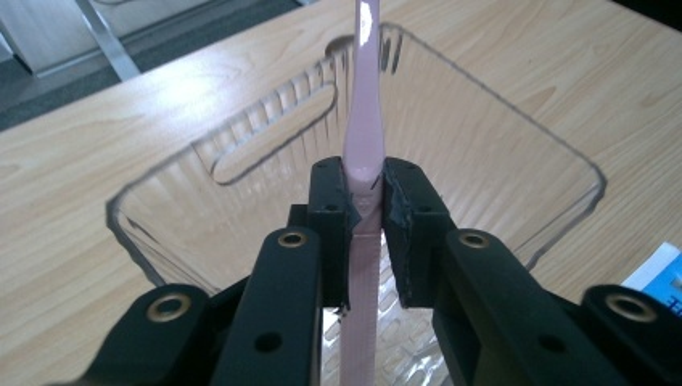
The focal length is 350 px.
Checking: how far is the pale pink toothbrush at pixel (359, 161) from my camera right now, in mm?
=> 95mm
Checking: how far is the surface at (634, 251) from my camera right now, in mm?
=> 201mm
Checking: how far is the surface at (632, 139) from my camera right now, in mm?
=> 246mm
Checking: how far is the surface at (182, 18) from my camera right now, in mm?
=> 1369mm
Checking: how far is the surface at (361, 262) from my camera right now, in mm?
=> 100mm
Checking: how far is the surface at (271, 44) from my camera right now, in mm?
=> 304mm
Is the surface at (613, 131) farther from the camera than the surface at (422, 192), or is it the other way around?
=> the surface at (613, 131)
